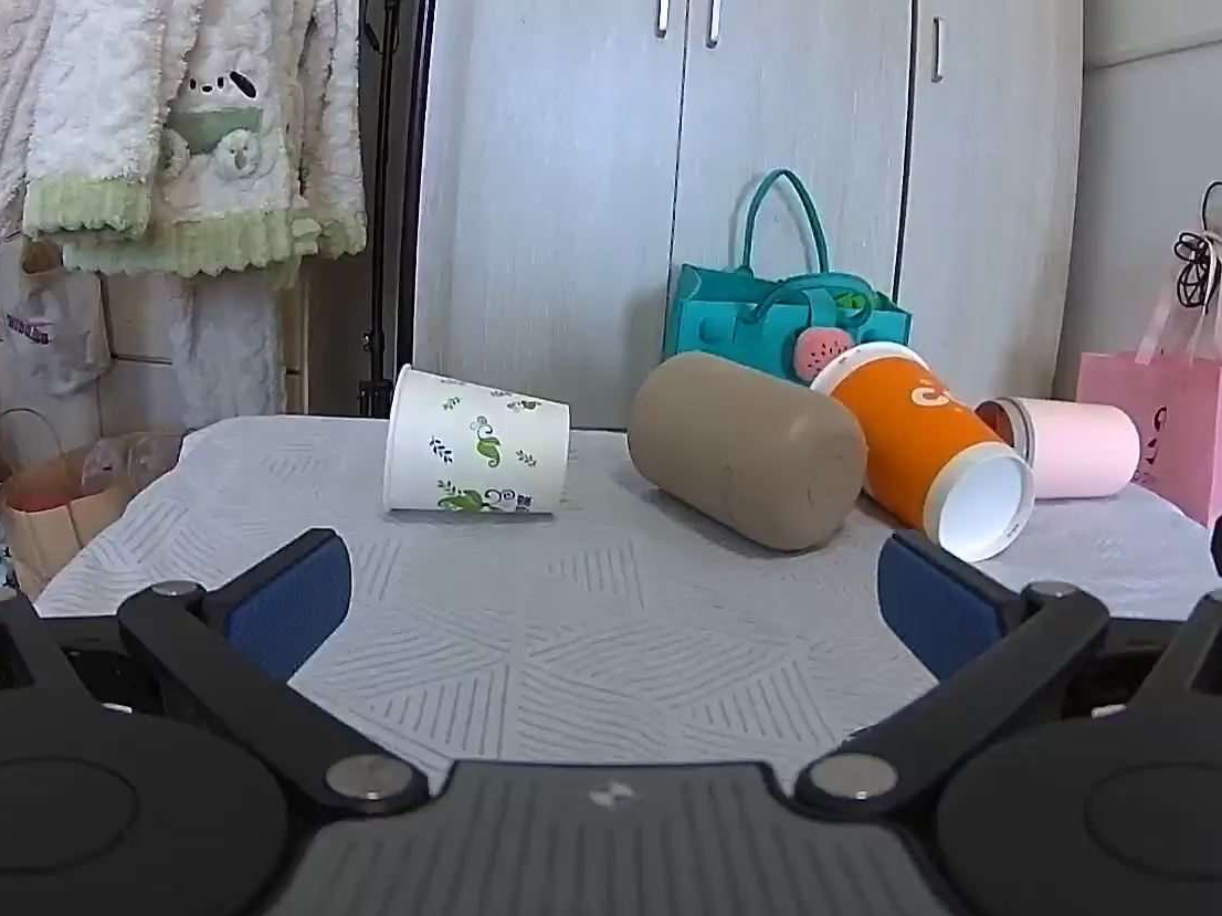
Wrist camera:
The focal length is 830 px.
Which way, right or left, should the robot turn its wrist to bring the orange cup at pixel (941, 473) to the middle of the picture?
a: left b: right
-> b: right
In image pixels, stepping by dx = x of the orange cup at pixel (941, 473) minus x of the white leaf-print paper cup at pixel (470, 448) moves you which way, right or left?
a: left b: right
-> b: right
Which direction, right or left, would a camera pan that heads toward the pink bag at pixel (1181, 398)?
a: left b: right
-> b: right
